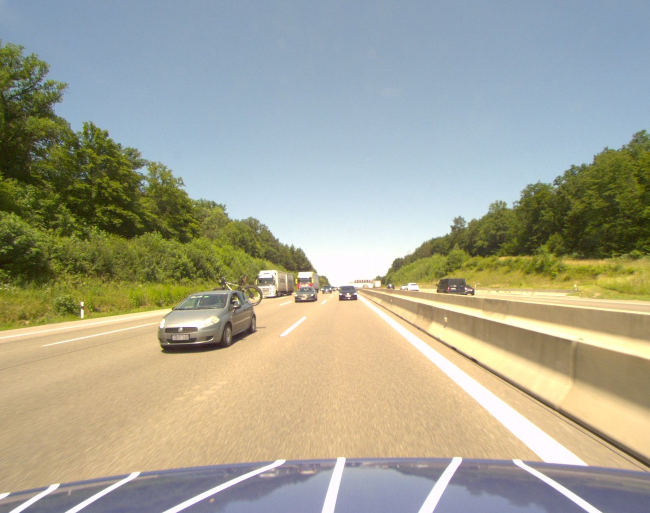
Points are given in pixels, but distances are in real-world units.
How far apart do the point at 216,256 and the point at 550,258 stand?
56854 mm

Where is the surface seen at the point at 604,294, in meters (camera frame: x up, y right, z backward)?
(-4.06, 29.52, -34.37)

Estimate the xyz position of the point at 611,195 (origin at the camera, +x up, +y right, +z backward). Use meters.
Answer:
(9.94, 47.69, -55.77)

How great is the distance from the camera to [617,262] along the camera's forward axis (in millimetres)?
43588

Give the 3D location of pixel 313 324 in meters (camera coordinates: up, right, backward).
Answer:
(-2.85, -0.42, -13.93)

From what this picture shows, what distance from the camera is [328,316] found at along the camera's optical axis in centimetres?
1693

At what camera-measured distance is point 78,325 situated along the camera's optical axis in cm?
1845

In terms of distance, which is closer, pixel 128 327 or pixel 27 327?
pixel 128 327

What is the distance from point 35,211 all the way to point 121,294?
19.8 m

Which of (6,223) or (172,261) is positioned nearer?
(6,223)

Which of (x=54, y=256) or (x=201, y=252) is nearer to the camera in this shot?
(x=54, y=256)

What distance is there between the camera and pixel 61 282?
86.0ft

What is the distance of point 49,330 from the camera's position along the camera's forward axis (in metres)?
16.5

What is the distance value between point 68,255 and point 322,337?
88.1 feet

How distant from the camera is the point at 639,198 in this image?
172 feet

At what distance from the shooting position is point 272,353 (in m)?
8.29

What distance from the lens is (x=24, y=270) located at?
24.1m

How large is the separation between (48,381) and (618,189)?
246 ft

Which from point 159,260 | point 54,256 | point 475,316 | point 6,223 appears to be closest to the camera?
point 475,316

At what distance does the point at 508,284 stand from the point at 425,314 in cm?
6015

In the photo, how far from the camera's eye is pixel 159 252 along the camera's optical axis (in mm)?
44237

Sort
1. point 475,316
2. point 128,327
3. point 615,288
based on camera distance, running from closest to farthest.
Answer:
1. point 475,316
2. point 128,327
3. point 615,288

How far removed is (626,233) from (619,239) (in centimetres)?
181
